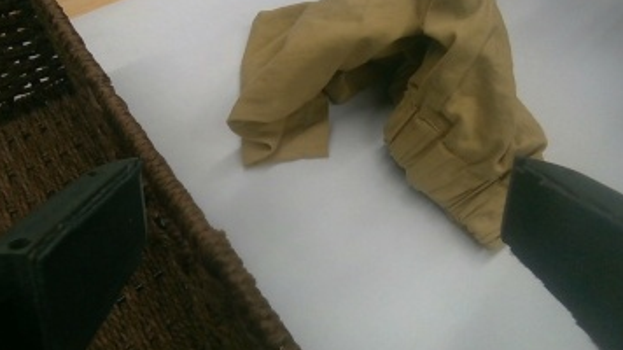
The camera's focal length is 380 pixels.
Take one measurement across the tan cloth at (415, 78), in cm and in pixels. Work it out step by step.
Physical size ≈ 23.2 cm
Endpoints: (255, 24), (533, 118)
Apparent size = sqrt((533 - 255)^2 + (118 - 24)^2) = 293 px
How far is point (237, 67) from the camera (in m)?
0.34
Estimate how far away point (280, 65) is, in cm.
24.9
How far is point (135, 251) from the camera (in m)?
0.09
